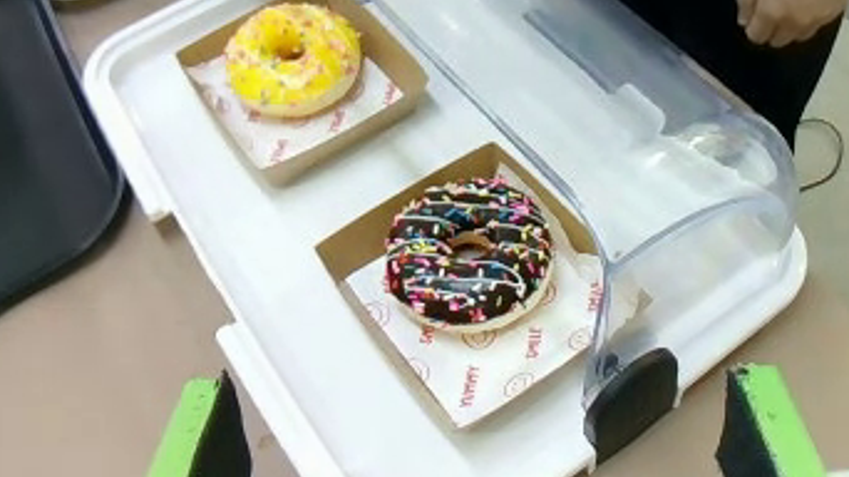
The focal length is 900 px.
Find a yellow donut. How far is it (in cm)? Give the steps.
Location: (294, 58)
Endpoints: (227, 60), (361, 60)
Span in pixels = 361 - 227 = 134 px
Real span: about 9.3 cm
Depth = focal length * real span / span in pixels = 900 * 9.3 / 134 = 62.5 cm
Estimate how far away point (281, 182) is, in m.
0.555
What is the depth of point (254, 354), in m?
0.458
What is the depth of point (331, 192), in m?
0.557
